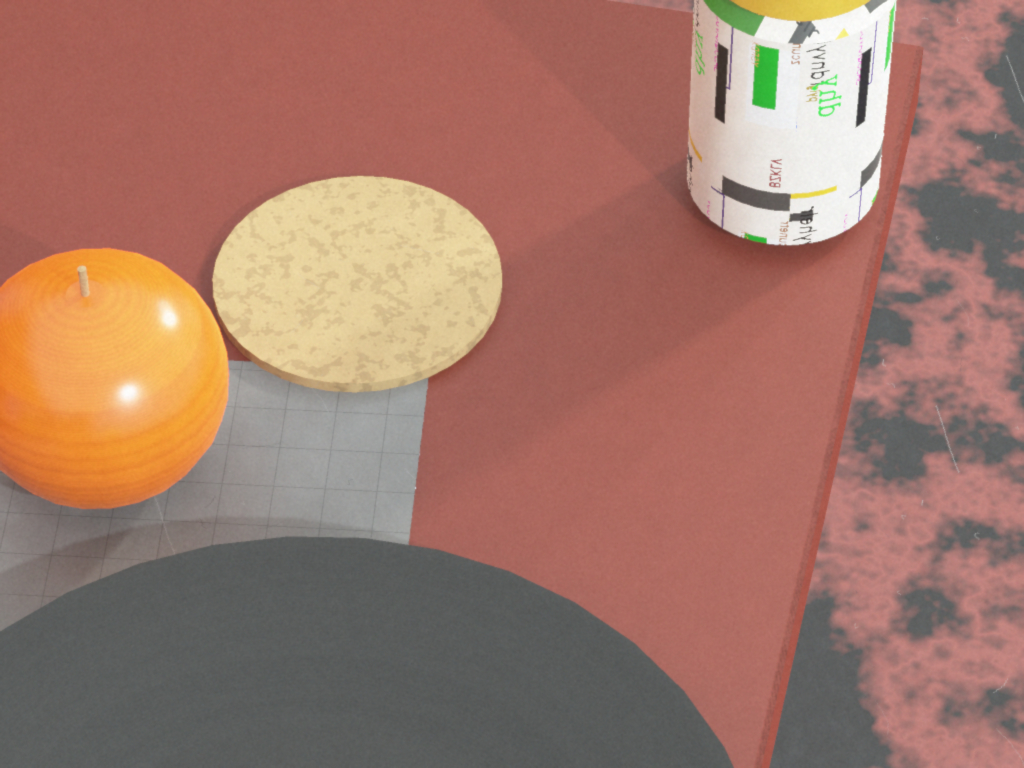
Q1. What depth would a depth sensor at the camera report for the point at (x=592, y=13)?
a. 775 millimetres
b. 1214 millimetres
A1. b. 1214 millimetres

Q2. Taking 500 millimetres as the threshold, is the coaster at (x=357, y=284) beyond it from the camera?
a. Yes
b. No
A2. a. Yes

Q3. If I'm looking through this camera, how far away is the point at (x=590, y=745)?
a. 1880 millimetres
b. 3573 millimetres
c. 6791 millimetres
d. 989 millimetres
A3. d. 989 millimetres

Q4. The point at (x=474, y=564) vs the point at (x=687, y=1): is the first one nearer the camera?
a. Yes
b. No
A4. a. Yes

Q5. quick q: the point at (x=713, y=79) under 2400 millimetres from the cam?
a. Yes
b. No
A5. a. Yes

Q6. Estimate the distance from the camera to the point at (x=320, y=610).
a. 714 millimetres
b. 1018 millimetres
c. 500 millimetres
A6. b. 1018 millimetres

